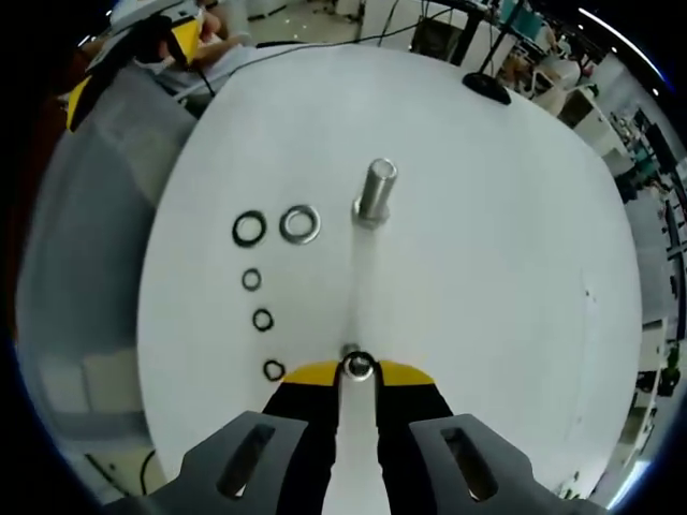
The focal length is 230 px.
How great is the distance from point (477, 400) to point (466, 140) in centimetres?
30.0

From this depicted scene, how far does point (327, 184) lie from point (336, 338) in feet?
0.44

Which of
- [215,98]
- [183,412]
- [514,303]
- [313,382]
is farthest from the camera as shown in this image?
[215,98]

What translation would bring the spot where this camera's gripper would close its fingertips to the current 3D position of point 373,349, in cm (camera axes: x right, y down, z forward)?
(1.3, 0.6, 4.3)

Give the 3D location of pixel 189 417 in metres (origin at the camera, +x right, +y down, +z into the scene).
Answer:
(-0.152, 0.146, 0.134)

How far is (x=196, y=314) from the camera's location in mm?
161

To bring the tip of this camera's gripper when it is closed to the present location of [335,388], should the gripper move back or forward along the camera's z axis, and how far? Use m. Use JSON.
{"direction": "back", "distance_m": 0.048}

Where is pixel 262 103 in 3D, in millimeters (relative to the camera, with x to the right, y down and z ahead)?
(-115, -206, 226)

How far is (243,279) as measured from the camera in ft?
0.57

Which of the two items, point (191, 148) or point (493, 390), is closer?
point (493, 390)

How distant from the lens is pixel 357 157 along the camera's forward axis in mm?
211

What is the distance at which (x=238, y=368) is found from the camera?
0.506 feet

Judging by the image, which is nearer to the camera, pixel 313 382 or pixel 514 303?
pixel 313 382

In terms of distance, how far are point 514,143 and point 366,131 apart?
9.68 inches

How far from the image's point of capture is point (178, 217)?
18.1 cm

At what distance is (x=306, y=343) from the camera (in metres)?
0.17

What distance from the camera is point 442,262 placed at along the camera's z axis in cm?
19.1

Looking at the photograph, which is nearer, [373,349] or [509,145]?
[373,349]

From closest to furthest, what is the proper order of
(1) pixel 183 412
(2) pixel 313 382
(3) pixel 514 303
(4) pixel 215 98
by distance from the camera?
(2) pixel 313 382 → (1) pixel 183 412 → (3) pixel 514 303 → (4) pixel 215 98

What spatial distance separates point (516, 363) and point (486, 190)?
19.3 cm

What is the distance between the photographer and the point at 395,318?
0.576 ft

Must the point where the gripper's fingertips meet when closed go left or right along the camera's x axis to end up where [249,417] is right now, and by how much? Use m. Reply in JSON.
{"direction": "left", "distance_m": 0.036}

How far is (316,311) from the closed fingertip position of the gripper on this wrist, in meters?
0.06

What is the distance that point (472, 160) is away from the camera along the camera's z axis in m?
0.23

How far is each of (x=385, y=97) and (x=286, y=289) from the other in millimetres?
271

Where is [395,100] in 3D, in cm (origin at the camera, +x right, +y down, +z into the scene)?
(5.9, -21.6, 24.3)

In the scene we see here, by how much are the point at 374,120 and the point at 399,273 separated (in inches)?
7.08
